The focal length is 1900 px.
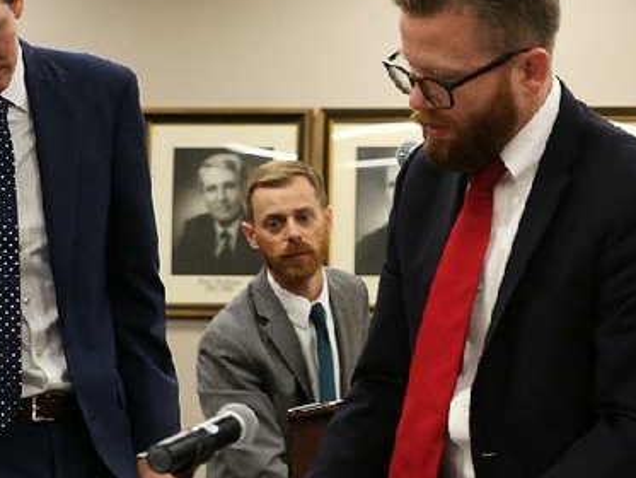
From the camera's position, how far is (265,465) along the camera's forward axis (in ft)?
15.1

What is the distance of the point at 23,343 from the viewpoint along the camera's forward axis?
2902mm

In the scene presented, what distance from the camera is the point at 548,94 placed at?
2.60 meters

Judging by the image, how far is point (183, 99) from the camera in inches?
270

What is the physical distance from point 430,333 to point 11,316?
706 millimetres

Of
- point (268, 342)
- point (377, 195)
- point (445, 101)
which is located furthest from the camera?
point (377, 195)

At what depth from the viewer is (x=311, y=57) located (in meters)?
6.83

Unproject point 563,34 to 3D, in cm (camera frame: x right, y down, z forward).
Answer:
(87, -72, 675)

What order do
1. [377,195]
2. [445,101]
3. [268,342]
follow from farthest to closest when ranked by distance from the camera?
1. [377,195]
2. [268,342]
3. [445,101]

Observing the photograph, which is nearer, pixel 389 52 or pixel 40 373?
pixel 40 373

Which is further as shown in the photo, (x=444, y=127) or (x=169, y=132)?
(x=169, y=132)

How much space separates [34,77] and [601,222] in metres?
1.00

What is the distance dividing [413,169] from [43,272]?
2.03 feet

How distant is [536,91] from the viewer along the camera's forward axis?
2575 mm

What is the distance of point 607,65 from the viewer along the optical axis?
264 inches

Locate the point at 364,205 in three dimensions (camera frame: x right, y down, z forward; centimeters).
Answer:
(16, -12, 671)

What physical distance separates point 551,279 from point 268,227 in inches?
88.4

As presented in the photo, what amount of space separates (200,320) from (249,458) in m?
2.25

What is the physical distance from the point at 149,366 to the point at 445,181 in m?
0.62

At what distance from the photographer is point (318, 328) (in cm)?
466

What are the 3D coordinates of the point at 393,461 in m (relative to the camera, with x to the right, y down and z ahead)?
(0.10, 0.30, 2.55)

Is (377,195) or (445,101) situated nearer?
(445,101)

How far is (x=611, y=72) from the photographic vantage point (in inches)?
263
